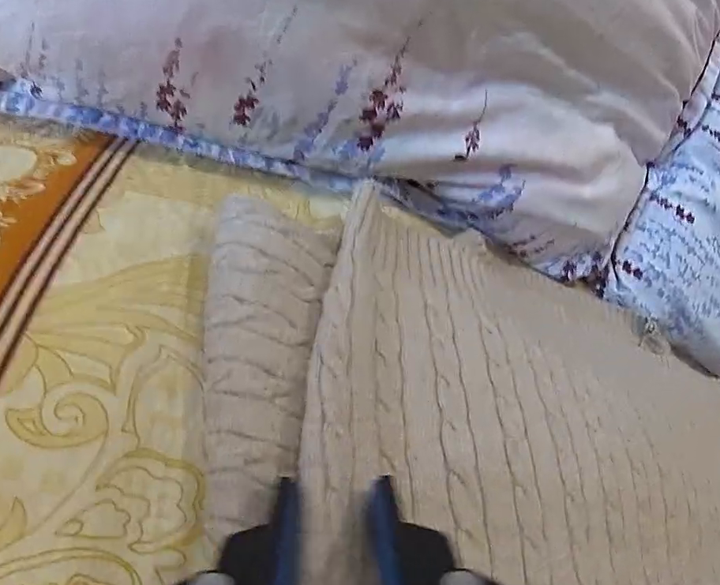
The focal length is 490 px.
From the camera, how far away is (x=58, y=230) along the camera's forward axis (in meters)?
0.169

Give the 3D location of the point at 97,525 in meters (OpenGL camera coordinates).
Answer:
(-0.070, -0.059, -0.104)

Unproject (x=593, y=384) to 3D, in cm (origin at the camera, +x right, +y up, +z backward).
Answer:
(12.2, -4.4, -22.8)

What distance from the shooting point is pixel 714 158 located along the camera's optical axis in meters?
0.321

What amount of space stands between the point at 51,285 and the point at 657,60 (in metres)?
0.368

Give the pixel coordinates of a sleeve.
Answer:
(261, 302)

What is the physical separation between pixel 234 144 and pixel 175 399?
151 mm

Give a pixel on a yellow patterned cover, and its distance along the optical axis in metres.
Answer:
[24,373], 0.123 metres

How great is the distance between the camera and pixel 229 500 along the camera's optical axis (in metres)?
0.114

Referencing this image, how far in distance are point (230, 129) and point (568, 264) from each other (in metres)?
0.247

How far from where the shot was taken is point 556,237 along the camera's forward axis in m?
0.306

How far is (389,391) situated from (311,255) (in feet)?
0.207

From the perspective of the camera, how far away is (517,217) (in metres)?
0.291

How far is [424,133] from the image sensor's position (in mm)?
251

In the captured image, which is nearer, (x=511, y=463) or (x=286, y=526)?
(x=286, y=526)

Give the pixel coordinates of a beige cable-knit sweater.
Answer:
[498, 429]

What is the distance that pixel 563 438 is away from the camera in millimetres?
182

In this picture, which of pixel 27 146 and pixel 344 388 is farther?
pixel 27 146

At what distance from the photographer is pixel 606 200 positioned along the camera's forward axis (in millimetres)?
302

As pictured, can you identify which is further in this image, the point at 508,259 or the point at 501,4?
the point at 508,259
